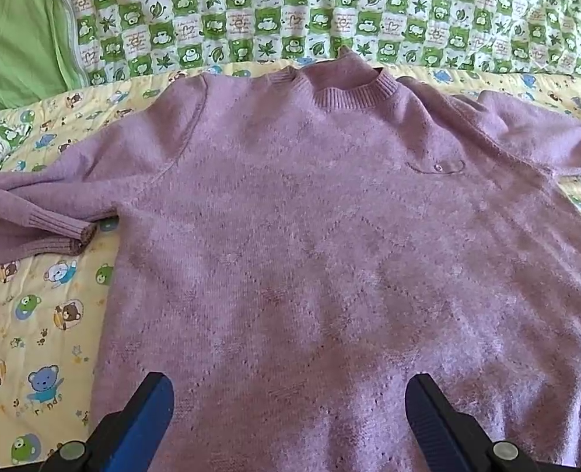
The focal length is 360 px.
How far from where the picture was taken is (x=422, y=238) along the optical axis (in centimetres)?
29.2

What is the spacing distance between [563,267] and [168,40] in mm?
574

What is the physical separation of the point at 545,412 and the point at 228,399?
0.200 meters

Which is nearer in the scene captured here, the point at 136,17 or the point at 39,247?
the point at 39,247

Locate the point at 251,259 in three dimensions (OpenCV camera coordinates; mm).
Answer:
(-30, 18, 274)

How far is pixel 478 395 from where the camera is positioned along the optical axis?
0.590 ft

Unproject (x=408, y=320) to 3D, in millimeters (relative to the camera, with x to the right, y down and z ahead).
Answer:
(79, 55, 226)

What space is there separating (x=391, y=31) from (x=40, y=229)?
0.550 metres

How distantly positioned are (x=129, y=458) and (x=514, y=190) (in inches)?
16.30

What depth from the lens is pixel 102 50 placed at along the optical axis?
448 millimetres

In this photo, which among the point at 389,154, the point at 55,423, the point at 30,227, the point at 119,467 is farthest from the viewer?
the point at 389,154

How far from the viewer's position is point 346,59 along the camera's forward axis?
40.9 cm

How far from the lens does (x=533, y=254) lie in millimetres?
271

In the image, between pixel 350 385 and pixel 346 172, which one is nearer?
pixel 350 385

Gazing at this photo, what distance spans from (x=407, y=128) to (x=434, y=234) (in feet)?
0.567

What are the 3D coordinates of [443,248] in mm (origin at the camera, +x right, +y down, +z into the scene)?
(128, 8, 284)

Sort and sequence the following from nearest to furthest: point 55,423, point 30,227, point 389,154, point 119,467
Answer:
point 119,467 < point 55,423 < point 30,227 < point 389,154

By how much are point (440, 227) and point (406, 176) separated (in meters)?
0.079

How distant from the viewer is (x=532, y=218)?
312mm

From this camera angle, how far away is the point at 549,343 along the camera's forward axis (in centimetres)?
20.2

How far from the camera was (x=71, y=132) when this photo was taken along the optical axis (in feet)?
1.349

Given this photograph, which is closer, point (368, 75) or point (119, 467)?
point (119, 467)

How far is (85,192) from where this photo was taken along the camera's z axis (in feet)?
1.041
